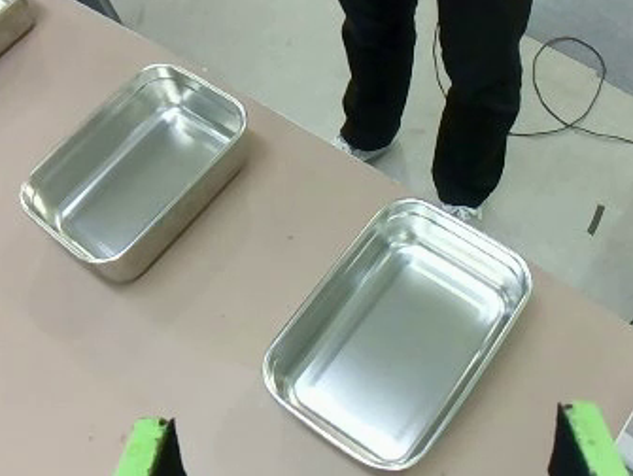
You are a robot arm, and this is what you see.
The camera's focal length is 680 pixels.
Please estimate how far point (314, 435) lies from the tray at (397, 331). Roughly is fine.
10 centimeters
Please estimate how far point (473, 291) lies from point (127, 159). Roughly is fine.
33 centimeters
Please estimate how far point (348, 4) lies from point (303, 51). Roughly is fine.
71 centimeters
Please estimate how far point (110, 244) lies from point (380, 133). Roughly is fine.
107 centimeters
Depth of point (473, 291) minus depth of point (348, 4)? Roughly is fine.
-69 centimeters
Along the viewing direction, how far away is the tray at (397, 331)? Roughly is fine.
52 centimeters
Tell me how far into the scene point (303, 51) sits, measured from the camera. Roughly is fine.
191 centimeters
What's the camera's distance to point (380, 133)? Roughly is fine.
156 centimeters
